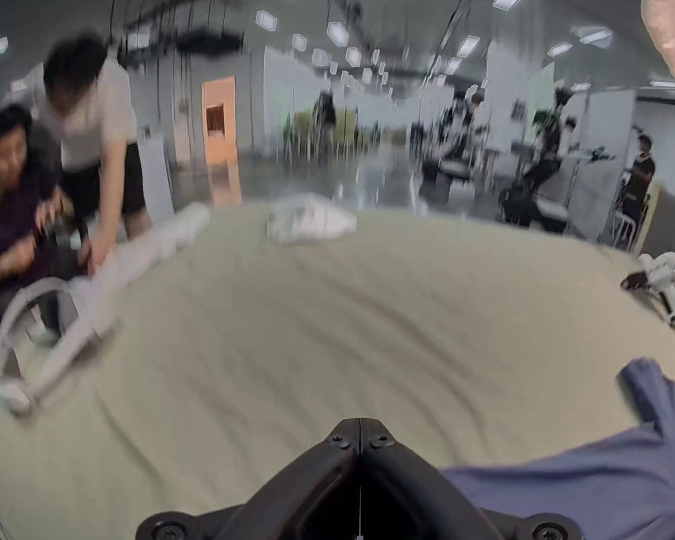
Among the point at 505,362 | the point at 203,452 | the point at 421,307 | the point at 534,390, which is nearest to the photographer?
the point at 203,452

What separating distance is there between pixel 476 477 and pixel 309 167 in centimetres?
519.0

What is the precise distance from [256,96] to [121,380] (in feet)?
23.330

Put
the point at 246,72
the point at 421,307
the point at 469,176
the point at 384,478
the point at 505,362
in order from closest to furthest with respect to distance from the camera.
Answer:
the point at 384,478 → the point at 505,362 → the point at 421,307 → the point at 469,176 → the point at 246,72

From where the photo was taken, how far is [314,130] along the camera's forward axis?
5999 millimetres

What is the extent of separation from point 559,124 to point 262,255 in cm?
271.1

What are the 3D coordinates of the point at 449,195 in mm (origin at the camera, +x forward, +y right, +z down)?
(3202, 1383, -955)

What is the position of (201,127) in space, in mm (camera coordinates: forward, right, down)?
(6001, -3479, -3688)

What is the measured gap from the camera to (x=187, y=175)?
510.7cm

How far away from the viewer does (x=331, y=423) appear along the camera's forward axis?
0.258m

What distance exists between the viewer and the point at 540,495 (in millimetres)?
156

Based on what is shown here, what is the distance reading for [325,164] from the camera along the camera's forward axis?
5.009 metres

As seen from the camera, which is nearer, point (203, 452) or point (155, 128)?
point (203, 452)

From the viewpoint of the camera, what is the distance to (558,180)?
2861mm

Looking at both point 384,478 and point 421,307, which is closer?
point 384,478

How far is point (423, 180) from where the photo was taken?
3970 millimetres

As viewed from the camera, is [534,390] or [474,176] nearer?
[534,390]

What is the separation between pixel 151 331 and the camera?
38.1 cm

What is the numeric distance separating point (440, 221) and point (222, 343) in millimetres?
742

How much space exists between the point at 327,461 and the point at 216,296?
45.1cm

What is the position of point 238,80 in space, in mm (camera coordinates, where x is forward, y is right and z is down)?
(5513, -2452, -4668)

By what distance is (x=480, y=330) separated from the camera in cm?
38.4

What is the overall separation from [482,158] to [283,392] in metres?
4.370
